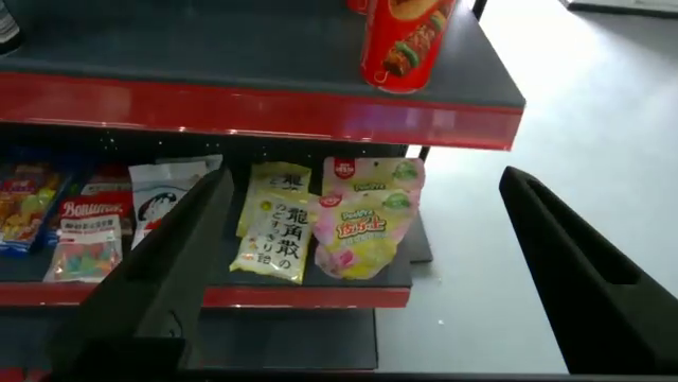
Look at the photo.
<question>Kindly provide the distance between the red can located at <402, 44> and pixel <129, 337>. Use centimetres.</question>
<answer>26.6 centimetres</answer>
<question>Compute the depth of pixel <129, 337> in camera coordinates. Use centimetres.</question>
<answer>6.7 centimetres</answer>
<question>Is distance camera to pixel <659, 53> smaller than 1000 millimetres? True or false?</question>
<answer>false</answer>
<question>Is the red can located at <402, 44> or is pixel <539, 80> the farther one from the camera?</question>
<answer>pixel <539, 80></answer>
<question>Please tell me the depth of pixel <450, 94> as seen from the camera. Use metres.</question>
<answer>0.317 metres</answer>
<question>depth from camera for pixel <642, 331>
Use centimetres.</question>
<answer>7.0 centimetres</answer>
